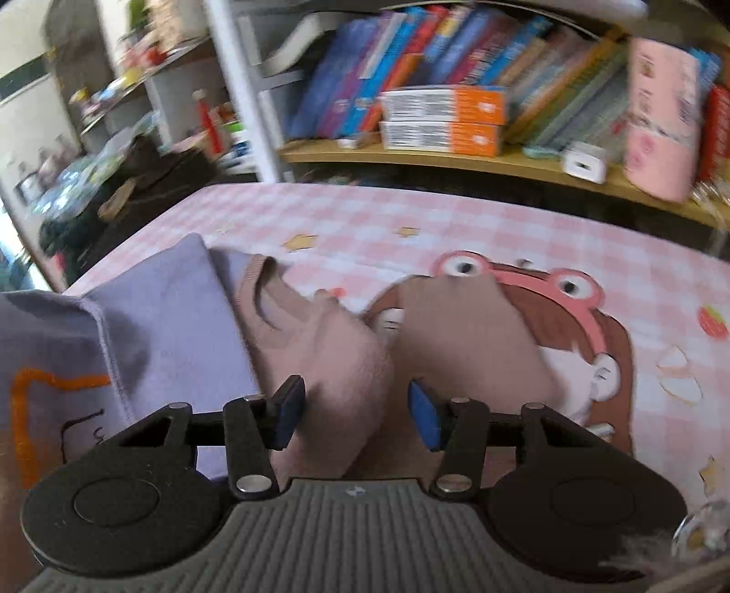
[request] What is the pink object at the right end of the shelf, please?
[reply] It is a pink cylindrical container or cup with small printed designs on it.
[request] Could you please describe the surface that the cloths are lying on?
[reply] They are lying on a pink and white checked surface decorated with a cartoon character, stars and strawberries.
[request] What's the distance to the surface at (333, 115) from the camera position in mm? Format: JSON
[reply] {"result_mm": 481}
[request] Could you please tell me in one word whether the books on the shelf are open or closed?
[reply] Closed
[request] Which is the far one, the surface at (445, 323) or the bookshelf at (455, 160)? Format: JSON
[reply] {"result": "bookshelf at (455, 160)"}
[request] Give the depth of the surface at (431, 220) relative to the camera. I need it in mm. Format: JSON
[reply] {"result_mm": 337}
